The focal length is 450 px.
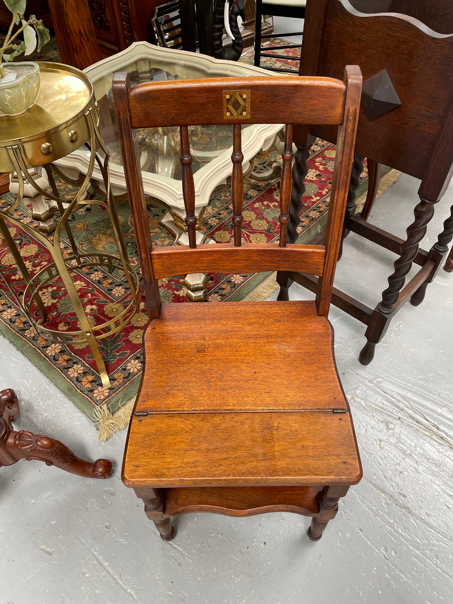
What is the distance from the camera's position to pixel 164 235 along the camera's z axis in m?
2.06

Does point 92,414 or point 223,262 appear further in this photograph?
point 92,414

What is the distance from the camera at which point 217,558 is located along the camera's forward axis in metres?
1.21

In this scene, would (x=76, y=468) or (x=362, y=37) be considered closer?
(x=362, y=37)

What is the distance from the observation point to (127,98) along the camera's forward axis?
819mm

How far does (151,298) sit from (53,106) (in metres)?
0.60

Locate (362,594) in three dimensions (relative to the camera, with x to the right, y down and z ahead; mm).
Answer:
(351, 753, 1149)

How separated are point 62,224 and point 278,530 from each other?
1044 millimetres

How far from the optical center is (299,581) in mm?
1170

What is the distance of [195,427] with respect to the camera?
0.92 metres

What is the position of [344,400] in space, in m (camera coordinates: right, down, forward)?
(0.25, 0.21, 0.96)

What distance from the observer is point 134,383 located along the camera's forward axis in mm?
1549

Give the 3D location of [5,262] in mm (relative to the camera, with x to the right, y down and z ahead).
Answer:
(-966, -172, 1954)

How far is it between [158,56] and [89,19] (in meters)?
0.55

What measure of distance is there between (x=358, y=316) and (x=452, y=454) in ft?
1.71

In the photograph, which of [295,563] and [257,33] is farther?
[257,33]

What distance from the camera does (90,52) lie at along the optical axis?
2.41 m

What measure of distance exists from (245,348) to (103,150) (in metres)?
0.74

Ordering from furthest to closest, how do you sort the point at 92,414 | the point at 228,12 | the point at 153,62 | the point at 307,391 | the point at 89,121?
the point at 228,12 > the point at 153,62 > the point at 92,414 > the point at 89,121 > the point at 307,391

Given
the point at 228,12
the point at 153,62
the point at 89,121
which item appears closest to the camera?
the point at 89,121

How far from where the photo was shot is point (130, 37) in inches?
120

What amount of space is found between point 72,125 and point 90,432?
932 mm

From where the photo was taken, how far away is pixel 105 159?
1.36m
